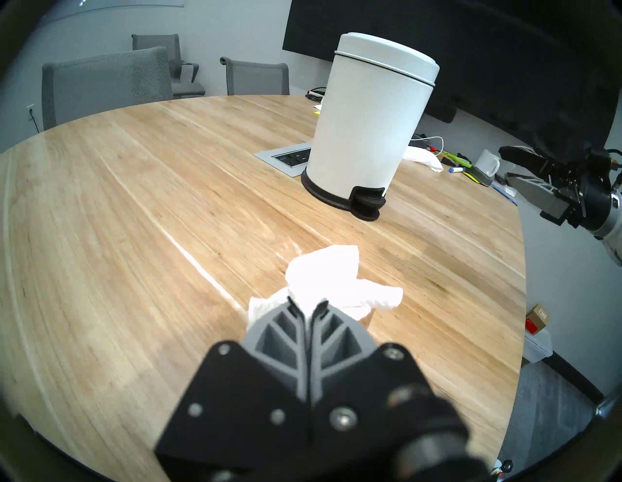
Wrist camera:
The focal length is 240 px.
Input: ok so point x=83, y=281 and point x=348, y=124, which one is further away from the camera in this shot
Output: The more distant is point x=348, y=124.
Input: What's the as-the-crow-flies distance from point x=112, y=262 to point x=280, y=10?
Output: approx 180.8 cm
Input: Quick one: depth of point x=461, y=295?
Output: The depth is 33.6 cm.
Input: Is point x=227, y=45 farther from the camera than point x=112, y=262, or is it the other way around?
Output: Point x=227, y=45 is deeper.
